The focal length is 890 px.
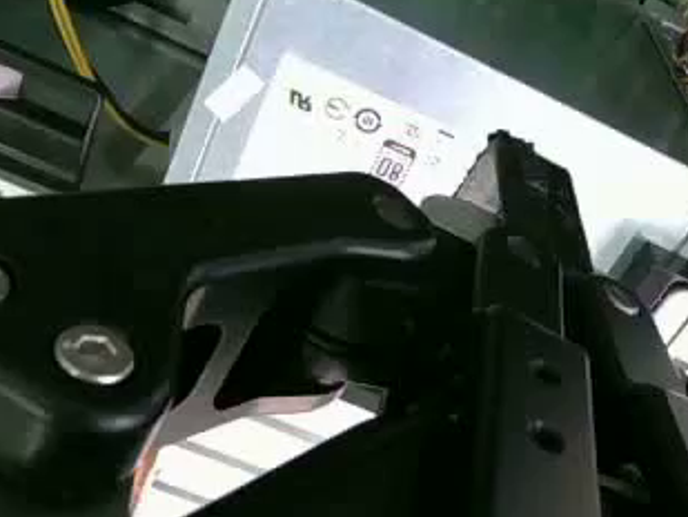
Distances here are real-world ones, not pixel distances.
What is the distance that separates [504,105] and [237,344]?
5.05 inches

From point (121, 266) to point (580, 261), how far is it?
0.075 m

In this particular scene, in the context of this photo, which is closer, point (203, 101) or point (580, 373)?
point (580, 373)

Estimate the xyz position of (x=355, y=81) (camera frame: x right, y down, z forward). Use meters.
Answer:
(0.003, -0.043, 0.216)

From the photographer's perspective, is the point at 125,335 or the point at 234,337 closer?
the point at 125,335

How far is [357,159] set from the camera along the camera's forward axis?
227 mm

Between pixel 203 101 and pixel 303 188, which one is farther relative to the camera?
pixel 203 101

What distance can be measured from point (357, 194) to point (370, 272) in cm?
1.2

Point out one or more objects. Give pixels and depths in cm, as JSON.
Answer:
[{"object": "power supply", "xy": [477, 32], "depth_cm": 22.6}]

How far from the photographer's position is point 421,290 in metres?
0.116

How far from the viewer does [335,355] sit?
11.4 centimetres

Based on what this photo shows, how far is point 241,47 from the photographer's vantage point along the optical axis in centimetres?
21.6

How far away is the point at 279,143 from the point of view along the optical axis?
228mm

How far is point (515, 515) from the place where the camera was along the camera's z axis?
0.072 metres

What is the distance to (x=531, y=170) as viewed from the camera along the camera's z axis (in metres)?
0.154

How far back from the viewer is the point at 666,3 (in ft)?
1.075

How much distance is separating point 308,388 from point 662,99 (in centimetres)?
18.1

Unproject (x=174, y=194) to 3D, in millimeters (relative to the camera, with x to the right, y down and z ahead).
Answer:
(-19, -7, 103)
